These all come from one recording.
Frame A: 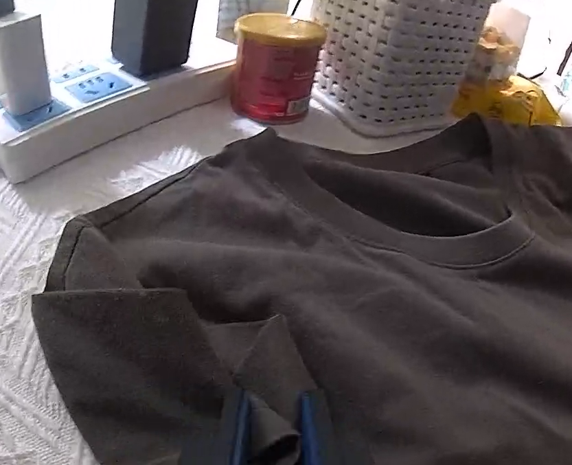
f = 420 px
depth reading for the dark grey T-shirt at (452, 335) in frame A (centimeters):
16.0
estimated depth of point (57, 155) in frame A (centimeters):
20.8
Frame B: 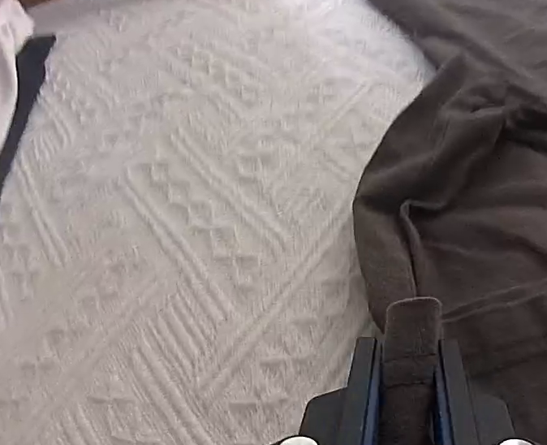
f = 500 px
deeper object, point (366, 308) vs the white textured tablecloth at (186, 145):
white textured tablecloth at (186, 145)
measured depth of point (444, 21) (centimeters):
24.9
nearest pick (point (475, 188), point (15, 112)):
point (475, 188)
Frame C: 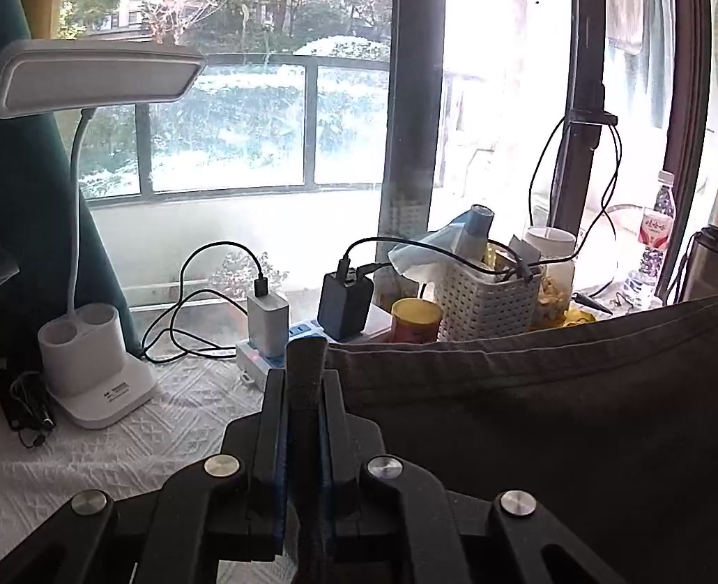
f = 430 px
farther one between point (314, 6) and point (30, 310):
point (314, 6)
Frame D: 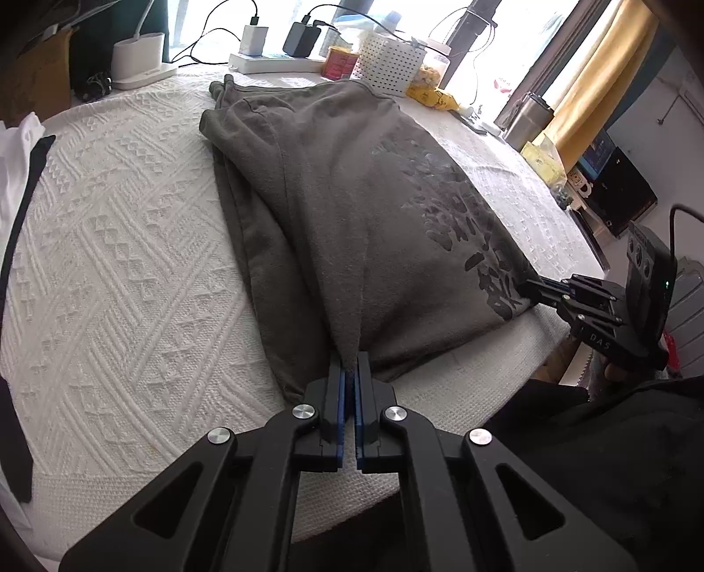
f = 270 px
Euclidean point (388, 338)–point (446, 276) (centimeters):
6.7
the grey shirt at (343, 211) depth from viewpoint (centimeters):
15.8
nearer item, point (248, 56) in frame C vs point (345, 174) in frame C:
point (248, 56) in frame C
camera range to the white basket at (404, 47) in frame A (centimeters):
23.4
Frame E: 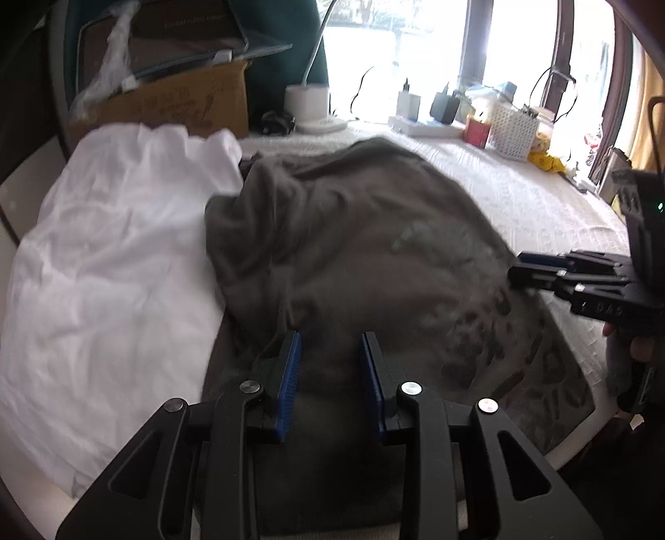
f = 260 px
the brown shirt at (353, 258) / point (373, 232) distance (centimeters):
3.0
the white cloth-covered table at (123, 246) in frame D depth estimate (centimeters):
11.5
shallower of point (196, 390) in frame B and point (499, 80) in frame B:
point (196, 390) in frame B
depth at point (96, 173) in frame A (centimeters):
21.1
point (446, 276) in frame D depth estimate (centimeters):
17.4
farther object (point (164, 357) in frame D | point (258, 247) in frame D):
point (258, 247) in frame D
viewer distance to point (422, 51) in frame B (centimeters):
25.7
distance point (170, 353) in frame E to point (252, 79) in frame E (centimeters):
39.3
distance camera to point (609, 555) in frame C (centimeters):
16.3
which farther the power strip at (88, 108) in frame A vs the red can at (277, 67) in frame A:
red can
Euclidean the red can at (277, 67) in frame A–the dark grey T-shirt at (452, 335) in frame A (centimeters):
18.2
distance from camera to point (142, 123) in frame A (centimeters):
24.6
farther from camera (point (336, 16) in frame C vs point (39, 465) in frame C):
point (336, 16) in frame C
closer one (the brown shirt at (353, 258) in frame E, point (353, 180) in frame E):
brown shirt at (353, 258) in frame E
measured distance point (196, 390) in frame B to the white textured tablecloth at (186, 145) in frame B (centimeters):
11.9
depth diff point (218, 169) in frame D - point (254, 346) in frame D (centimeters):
4.6
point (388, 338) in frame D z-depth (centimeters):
13.9
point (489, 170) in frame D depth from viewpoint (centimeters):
36.5
